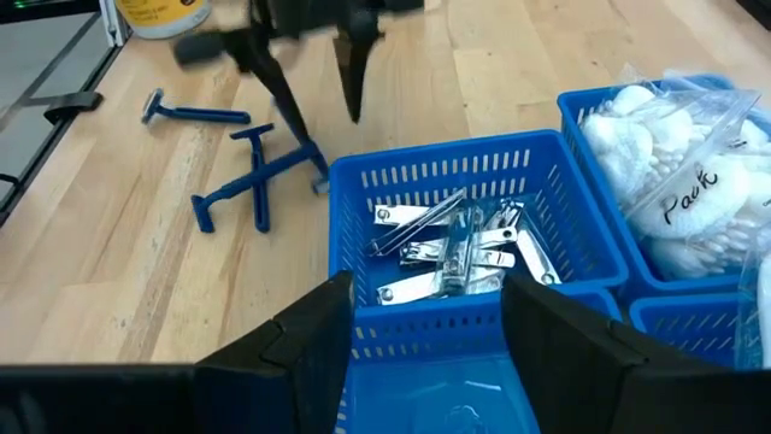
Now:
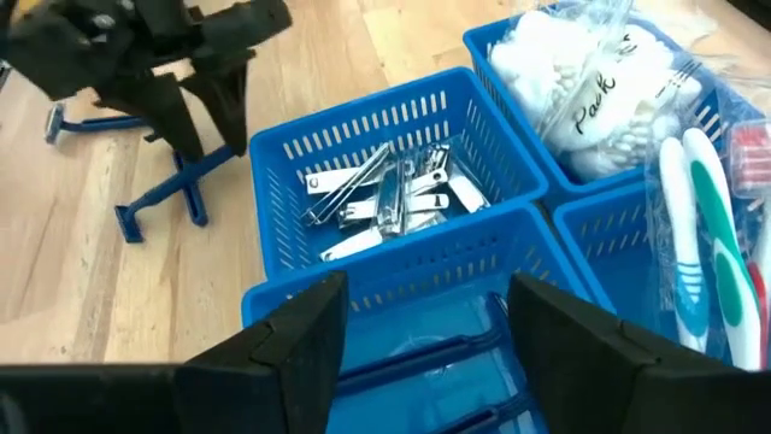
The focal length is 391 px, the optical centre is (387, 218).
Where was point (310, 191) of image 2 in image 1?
[376, 220]
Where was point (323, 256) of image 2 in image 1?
[380, 290]
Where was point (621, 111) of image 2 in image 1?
[718, 210]
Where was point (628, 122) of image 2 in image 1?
[725, 223]
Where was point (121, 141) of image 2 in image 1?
[205, 134]
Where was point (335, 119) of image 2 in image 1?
[416, 158]
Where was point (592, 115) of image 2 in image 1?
[684, 206]
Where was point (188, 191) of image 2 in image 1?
[258, 192]
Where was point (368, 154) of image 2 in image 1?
[439, 196]
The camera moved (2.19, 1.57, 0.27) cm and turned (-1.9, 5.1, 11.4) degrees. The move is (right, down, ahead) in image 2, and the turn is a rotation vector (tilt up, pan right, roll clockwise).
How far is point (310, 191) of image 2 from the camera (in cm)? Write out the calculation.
In image 1: (376, 220)
Lens distortion: small
With the camera's turn undone = (376, 220) rotated by (1.9, -5.1, -11.4) degrees = (341, 213)
Parallax in x = 341 − 310 = 31 px
Pixels from centre = 341 − 387 = -46 px
Depth = (focal length × move right − pixels from centre × move ahead) ÷ parallax = (391 × 2.19 − (-46) × 0.27) ÷ 31 = (856.29 − (-12.42)) ÷ 31 = 868.71 ÷ 31 = 28.0 cm
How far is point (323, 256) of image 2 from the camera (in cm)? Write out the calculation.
In image 1: (380, 290)
Lens distortion: small
With the camera's turn undone = (380, 290) rotated by (1.9, -5.1, -11.4) degrees = (359, 280)
Parallax in x = 359 − 323 = 36 px
Pixels from centre = 359 − 387 = -28 px
Depth = (focal length × move right − pixels from centre × move ahead) ÷ parallax = (391 × 2.19 − (-28) × 0.27) ÷ 36 = (856.29 − (-7.56)) ÷ 36 = 863.85 ÷ 36 = 24.0 cm
